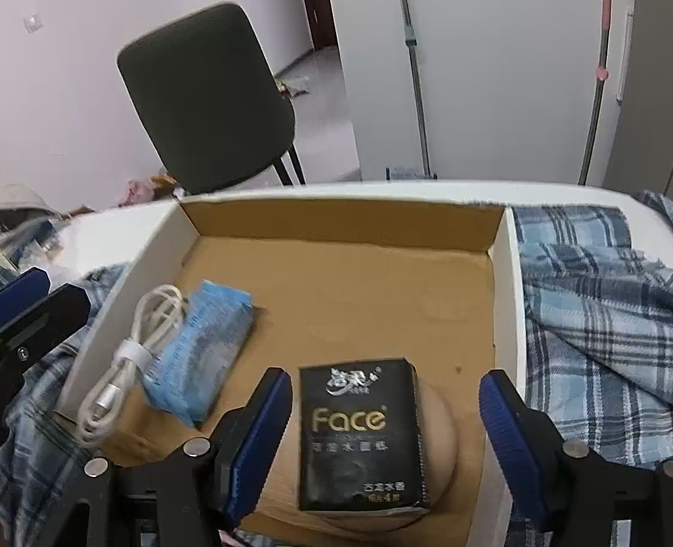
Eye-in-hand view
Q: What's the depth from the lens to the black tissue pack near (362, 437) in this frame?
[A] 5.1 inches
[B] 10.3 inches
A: [A]
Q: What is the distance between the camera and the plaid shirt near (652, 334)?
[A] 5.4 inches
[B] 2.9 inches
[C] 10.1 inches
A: [A]
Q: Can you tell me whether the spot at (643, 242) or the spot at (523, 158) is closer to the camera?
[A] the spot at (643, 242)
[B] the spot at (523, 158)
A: [A]
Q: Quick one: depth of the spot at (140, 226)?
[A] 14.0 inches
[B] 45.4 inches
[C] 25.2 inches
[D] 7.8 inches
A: [A]
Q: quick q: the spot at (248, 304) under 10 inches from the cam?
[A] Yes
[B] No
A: [A]
